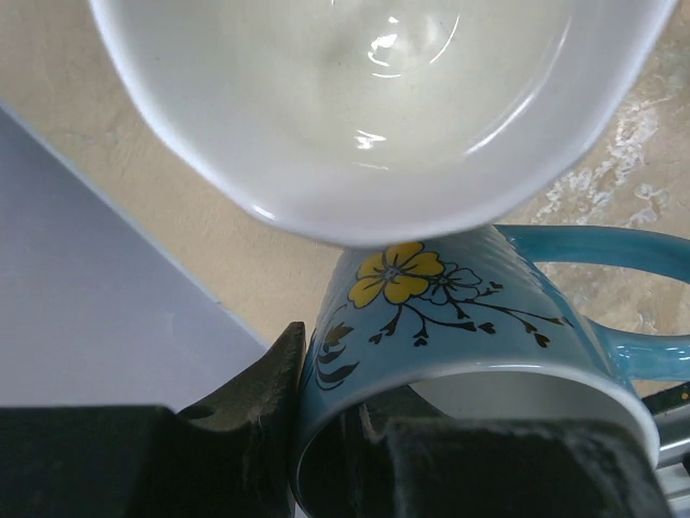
### Which object has the greater depth, the point at 348,45 or the point at 334,489?
The point at 348,45.

### Out of the point at 56,372 and the point at 394,397, which is closer in?
The point at 394,397.

### If you measured straight from the point at 567,336 to the point at 334,489 with a ruler, what would you get? Give it in centimeters.
Approx. 6.5 centimeters.

### Estimate the distance that separates the point at 66,332 and the point at 394,397. Give it in centimeters.
Approx. 19.1 centimeters.

